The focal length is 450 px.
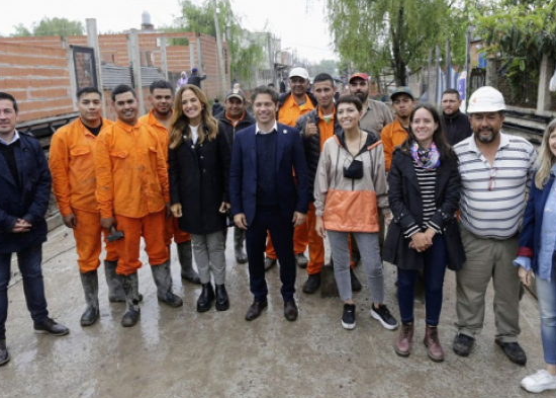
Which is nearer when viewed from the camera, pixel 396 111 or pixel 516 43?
pixel 396 111

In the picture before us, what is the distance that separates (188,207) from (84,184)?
2.96 feet

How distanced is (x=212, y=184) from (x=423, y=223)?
182cm

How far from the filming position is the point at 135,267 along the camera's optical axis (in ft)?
12.9

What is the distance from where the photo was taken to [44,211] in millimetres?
3504

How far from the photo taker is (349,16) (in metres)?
15.4

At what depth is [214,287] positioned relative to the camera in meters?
4.37

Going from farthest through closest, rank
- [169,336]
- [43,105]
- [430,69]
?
[430,69] > [43,105] > [169,336]

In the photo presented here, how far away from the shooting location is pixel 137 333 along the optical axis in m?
3.76

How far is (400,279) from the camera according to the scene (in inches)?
130

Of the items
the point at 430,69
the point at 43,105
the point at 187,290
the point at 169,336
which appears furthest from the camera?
the point at 430,69

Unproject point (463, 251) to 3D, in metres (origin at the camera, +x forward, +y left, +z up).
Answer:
(3.18, -1.31, -0.37)

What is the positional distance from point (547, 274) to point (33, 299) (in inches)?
147

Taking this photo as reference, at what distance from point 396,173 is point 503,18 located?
25.0 feet

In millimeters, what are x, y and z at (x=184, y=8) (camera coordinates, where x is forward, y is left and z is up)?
(34612, 7189, 14630)

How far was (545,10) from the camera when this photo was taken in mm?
8258

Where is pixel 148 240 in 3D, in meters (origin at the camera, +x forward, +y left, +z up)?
(4.06, 1.16, -0.37)

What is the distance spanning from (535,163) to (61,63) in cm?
891

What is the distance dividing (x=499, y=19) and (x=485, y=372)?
327 inches

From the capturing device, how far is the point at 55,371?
10.7 feet

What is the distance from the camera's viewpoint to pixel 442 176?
3048mm

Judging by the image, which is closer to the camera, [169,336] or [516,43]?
[169,336]

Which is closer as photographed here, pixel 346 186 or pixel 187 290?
pixel 346 186
